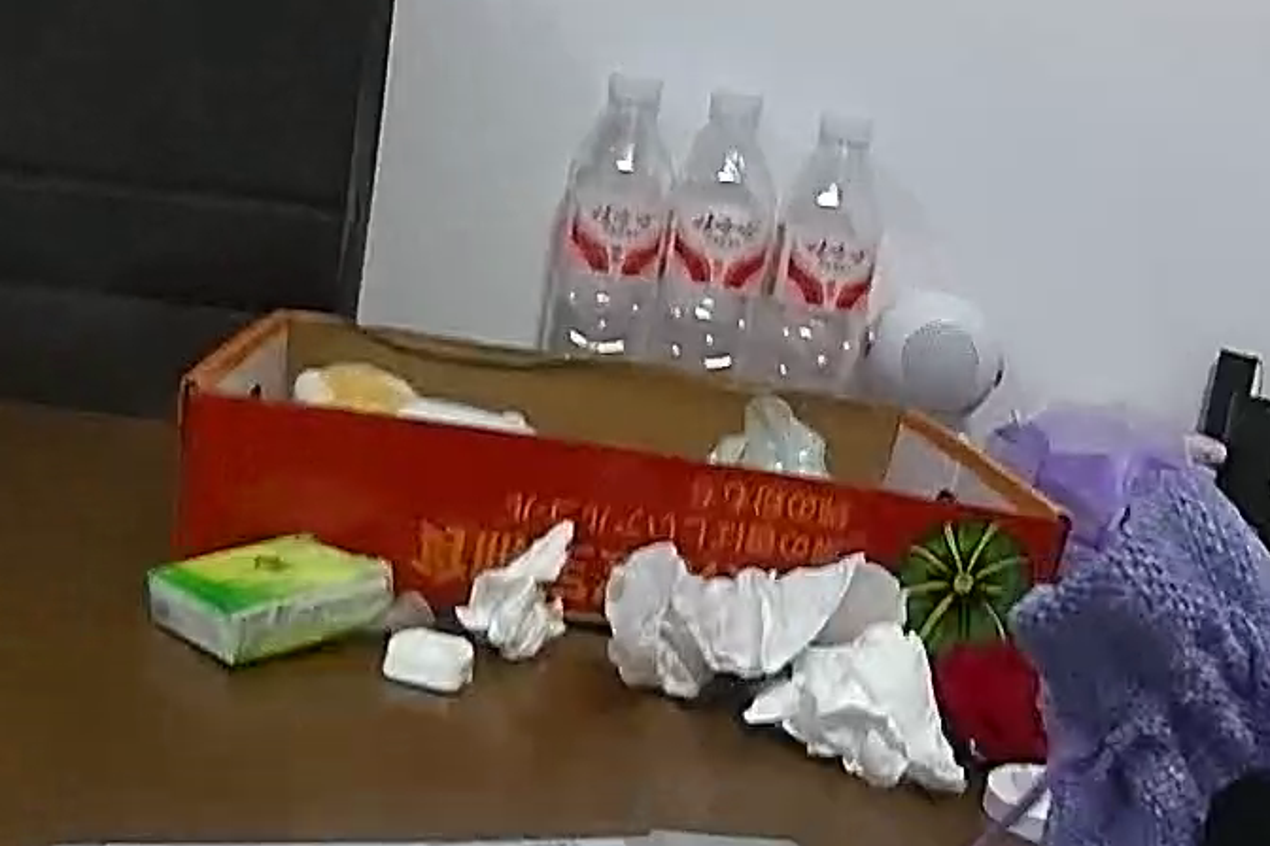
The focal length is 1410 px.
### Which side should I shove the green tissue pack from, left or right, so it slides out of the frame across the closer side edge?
Right

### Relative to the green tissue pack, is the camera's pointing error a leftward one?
No

